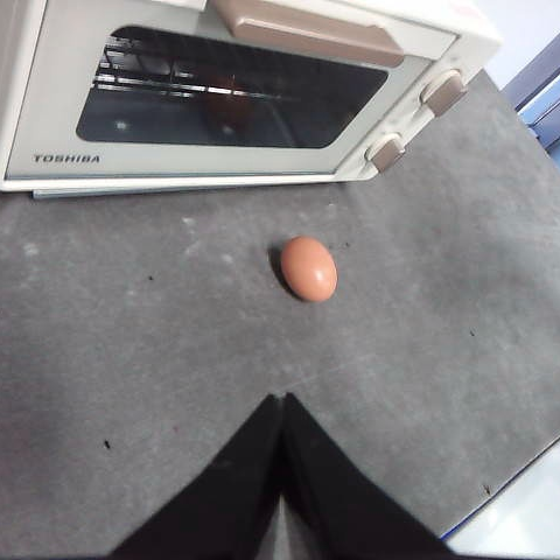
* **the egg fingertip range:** 32 cm
